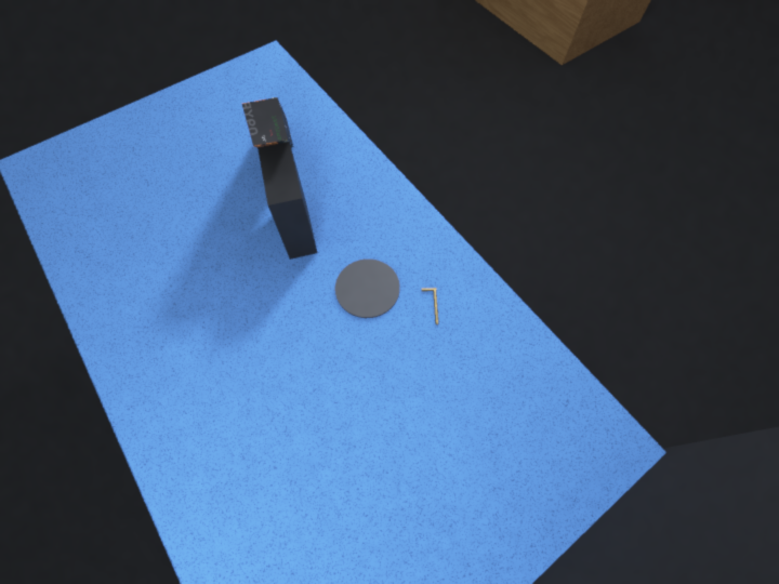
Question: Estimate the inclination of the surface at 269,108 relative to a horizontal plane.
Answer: approx. 43 deg

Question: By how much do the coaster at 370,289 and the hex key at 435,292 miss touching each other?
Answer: approx. 3.0 cm

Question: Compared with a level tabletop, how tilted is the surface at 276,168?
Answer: approx. 0 deg

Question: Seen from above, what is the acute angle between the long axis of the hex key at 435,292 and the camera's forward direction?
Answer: approx. 2 deg

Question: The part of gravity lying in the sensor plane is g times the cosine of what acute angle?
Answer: approx. 64 deg

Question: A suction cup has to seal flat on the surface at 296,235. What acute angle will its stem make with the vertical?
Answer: approx. 90 deg

